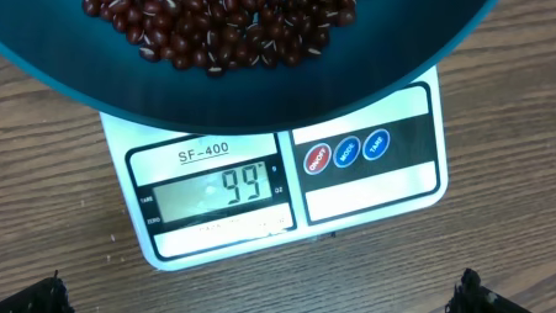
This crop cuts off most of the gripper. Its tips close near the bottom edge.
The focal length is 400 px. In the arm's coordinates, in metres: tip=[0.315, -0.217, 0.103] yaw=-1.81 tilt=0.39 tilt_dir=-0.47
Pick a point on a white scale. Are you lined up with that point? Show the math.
White scale: pixel (232, 195)
Where the gripper would land: (247, 217)
Gap right in the image ≈ -0.008 m
Gap up in the image ≈ 0.010 m
Image right, in the arm's axes = (cos(yaw), sin(yaw)) = (cos(-1.81), sin(-1.81)) = (-0.237, -0.972)
Image up, in the arm's axes = (-sin(yaw), cos(yaw)) = (0.972, -0.237)
Move = gap right × image right + gap up × image up = -0.008 × (-0.237, -0.972) + 0.010 × (0.972, -0.237) = (0.012, 0.005) m
Target = tip + move = (0.315, -0.217) + (0.012, 0.005) = (0.327, -0.212) m
Distance to move = √(0.012² + 0.005²) = 0.013 m
Lined up (within 0.02 m)? 0.013 < 0.02, so yes
